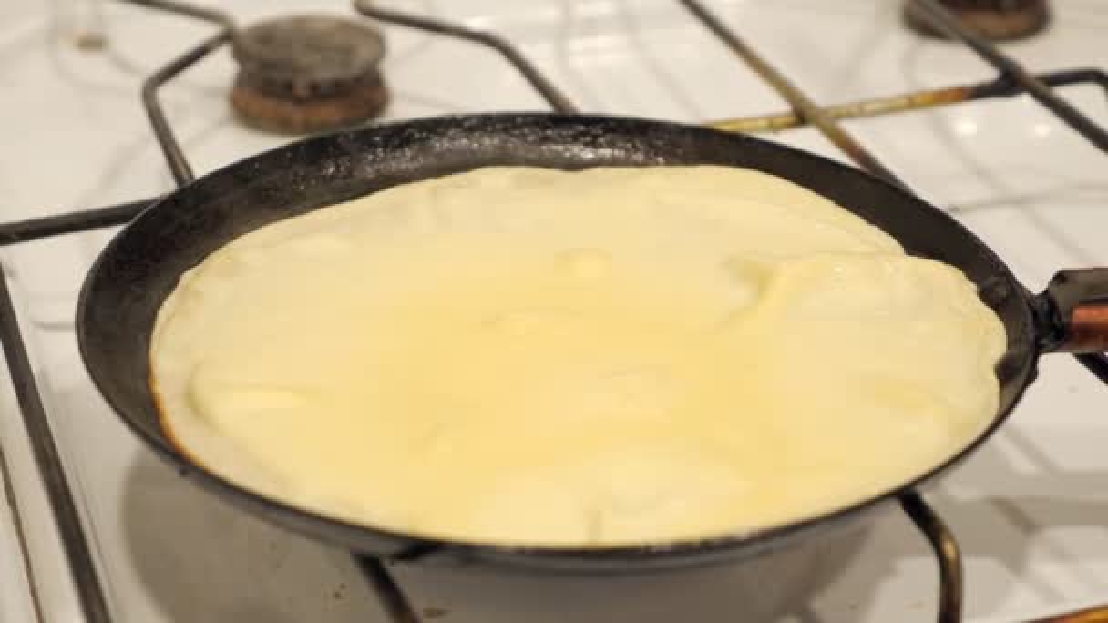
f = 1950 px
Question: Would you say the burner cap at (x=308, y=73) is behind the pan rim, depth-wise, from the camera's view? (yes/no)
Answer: Yes.

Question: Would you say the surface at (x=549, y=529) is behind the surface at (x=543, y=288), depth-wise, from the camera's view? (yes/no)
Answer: No.

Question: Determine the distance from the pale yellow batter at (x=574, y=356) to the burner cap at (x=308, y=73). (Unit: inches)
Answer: Somewhere around 10.1 inches.

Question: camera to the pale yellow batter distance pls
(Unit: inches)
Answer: It's roughly 19.5 inches from the lens.

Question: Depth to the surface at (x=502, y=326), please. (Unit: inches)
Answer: Somewhere near 19.9 inches.

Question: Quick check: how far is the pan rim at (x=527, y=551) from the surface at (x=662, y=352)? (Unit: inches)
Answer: My estimate is 3.7 inches.

